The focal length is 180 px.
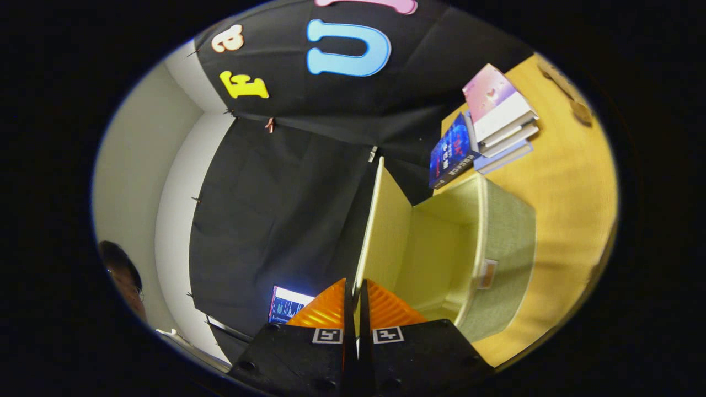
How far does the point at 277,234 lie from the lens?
97.0cm

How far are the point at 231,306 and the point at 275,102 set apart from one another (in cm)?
161.1

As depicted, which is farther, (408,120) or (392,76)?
(408,120)

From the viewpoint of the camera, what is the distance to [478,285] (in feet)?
0.42

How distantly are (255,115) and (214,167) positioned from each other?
538 mm

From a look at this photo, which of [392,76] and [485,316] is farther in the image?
[392,76]

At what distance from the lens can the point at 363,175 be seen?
105.9 cm

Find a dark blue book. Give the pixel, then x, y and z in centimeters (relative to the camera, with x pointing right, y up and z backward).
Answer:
[449, 151], at (27.1, 18.4, -47.3)

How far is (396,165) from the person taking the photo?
3.456ft

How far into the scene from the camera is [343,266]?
3.205 ft

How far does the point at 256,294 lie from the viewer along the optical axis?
2.972 ft

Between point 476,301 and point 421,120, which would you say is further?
point 421,120

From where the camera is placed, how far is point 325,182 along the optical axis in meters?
1.04

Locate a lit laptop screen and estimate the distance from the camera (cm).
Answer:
(287, 303), 83.8 cm

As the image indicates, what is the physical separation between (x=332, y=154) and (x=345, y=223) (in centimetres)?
49.1

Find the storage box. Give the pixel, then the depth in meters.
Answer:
[496, 242], 0.147 meters

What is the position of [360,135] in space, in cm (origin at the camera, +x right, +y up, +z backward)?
(1.0, 47.9, -101.3)

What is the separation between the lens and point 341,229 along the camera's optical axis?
100.7 cm

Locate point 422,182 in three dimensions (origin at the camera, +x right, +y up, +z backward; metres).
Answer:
(0.378, 0.157, -1.037)

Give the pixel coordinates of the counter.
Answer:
(573, 182)

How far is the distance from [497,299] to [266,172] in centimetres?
122.2
